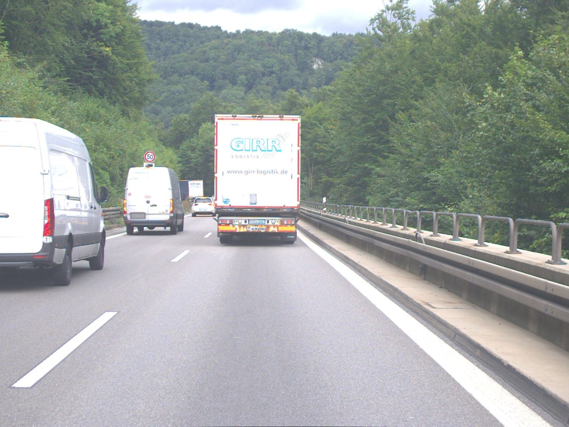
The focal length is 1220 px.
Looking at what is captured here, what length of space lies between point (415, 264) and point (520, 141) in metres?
10.2

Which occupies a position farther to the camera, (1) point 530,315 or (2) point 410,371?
(1) point 530,315

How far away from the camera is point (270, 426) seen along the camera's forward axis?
812cm

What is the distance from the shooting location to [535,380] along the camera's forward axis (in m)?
9.48

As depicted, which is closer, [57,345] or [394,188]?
[57,345]

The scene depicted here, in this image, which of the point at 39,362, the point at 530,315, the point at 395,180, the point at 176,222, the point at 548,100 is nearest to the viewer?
the point at 39,362

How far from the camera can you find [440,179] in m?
56.3

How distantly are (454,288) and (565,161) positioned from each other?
14.7 meters

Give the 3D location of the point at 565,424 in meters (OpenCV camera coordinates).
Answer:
(1.89, 1.40, 8.17)

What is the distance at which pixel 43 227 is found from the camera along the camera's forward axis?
17211mm

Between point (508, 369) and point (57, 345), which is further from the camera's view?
point (57, 345)

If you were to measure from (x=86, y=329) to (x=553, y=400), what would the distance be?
643 cm

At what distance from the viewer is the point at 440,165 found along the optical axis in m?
54.5

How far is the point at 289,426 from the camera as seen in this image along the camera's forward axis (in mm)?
8068

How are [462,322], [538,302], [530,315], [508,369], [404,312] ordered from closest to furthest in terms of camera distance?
[508,369], [538,302], [530,315], [462,322], [404,312]

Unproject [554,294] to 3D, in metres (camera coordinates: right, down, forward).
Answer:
(2.45, 0.73, 11.07)

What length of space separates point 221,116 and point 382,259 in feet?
33.5

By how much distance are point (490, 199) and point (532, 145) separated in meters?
13.7

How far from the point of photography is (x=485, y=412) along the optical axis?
28.2 feet

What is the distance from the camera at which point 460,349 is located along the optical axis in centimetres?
1219

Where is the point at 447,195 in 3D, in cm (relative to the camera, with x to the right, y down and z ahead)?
(706, -79, 5282)

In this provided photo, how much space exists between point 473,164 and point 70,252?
31.7m

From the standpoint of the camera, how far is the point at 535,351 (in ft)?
36.5
